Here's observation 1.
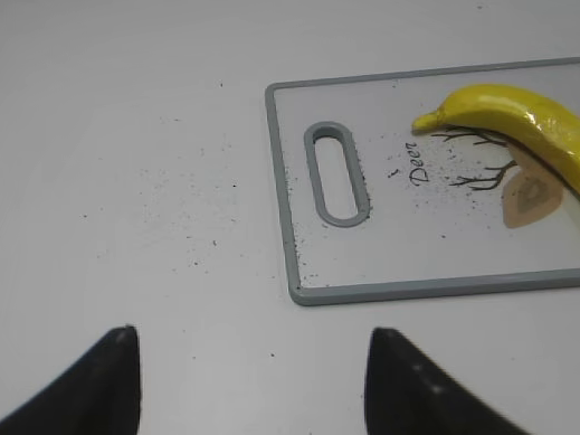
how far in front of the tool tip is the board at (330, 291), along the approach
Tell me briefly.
9.0 inches.

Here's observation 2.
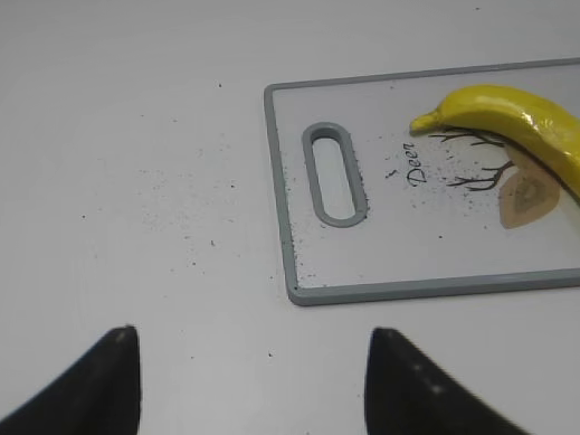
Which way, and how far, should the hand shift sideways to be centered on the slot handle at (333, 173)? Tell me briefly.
From here, 2.7 inches right.

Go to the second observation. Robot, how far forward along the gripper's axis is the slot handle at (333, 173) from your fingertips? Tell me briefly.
12.8 inches more.

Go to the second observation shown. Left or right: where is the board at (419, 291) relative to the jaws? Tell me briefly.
Confirmed: right.

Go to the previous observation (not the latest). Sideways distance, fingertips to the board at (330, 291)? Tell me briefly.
About 2.2 inches right.

